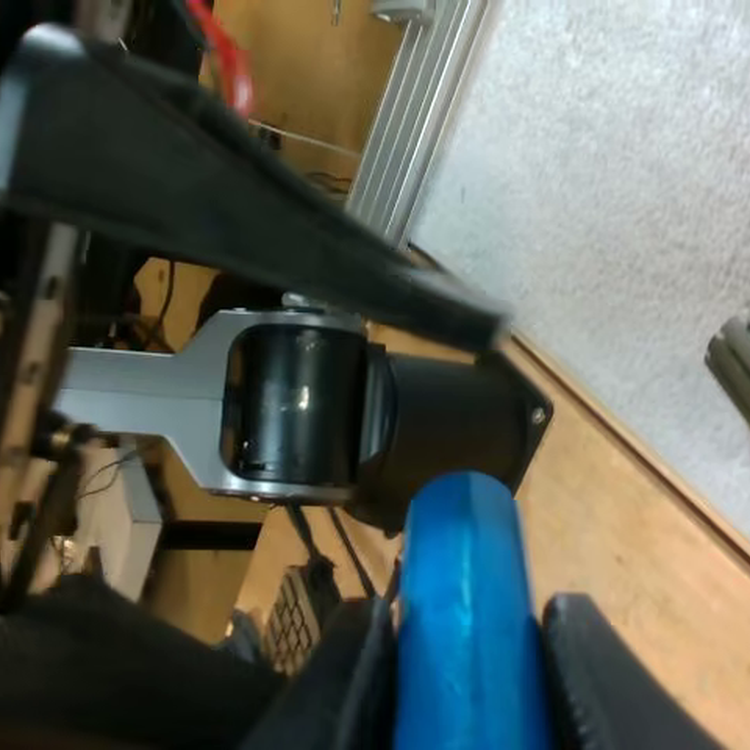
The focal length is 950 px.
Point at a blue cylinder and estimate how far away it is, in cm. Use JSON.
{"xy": [471, 691], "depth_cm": 9.1}
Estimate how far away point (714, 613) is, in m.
0.398
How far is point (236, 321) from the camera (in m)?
0.480
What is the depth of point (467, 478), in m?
0.131
